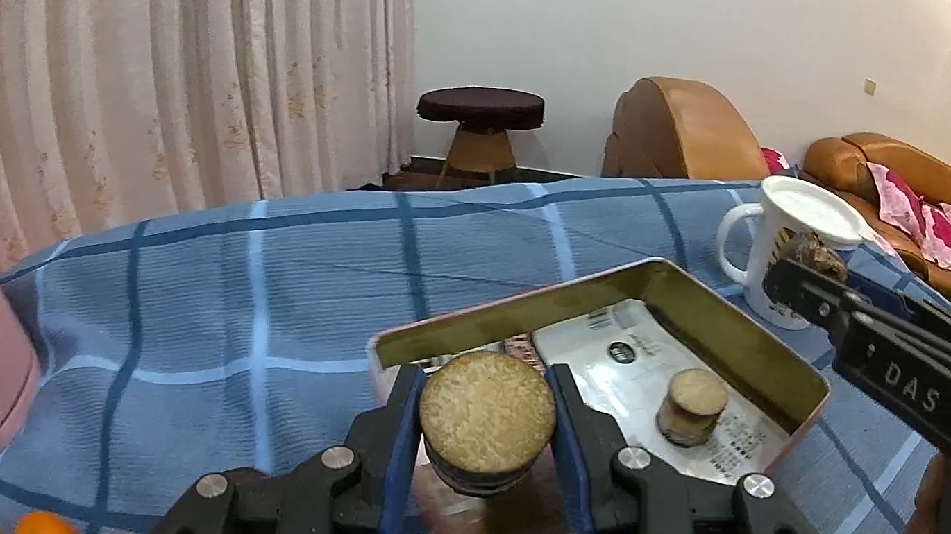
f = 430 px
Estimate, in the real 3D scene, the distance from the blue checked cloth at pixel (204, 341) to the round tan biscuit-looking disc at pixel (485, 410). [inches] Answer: 8.8 inches or so.
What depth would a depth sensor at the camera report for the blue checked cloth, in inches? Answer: Around 9.1 inches.
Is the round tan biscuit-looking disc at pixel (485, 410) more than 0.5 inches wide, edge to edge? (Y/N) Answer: Y
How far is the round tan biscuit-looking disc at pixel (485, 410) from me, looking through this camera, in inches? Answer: 3.9 inches from the camera.
